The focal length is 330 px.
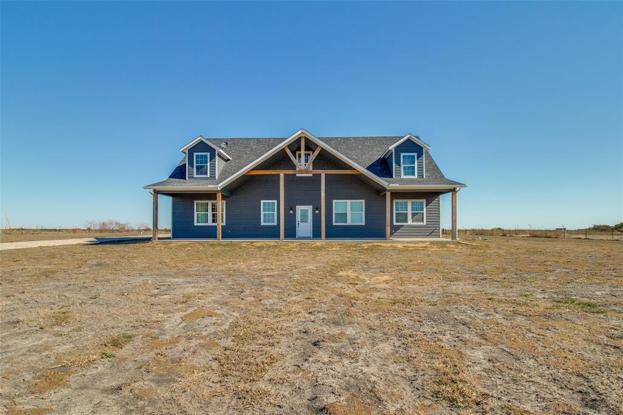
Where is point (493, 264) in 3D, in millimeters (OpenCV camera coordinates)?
(6171, 1927, 11016)

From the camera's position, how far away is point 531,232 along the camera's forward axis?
105 feet

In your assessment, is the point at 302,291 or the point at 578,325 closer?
the point at 578,325

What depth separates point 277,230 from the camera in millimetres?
20453

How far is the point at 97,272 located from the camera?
9242 mm

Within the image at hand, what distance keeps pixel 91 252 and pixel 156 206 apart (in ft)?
15.2

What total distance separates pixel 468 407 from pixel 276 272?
695 centimetres

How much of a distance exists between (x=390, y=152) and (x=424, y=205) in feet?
13.1

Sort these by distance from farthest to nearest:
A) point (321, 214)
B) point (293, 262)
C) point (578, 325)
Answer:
point (321, 214), point (293, 262), point (578, 325)

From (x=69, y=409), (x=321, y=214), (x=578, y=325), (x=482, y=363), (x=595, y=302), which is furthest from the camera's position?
(x=321, y=214)

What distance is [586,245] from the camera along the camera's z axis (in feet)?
63.3

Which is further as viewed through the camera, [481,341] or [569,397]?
[481,341]

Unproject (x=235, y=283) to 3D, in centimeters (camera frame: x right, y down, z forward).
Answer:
(-183, 183, 780)

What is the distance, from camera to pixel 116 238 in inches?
955

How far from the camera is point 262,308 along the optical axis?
222 inches

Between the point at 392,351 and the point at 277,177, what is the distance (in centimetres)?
1740

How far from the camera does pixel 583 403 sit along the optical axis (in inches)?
110

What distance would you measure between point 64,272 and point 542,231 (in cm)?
3822

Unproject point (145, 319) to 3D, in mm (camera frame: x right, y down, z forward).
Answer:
(-2578, 1739, 5039)

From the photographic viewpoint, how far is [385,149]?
891 inches

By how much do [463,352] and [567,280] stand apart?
6.35m

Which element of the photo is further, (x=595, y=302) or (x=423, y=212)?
(x=423, y=212)

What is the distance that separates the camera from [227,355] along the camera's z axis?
3760 mm
